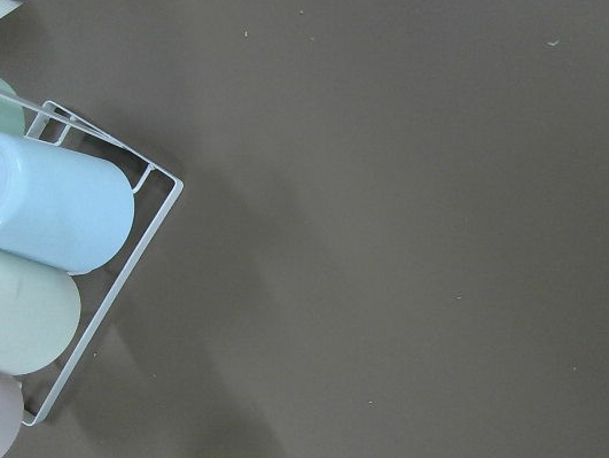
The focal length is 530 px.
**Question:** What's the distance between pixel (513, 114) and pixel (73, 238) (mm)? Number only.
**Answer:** 313

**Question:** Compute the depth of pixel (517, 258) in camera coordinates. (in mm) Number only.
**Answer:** 387

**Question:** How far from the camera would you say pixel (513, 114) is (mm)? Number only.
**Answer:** 394

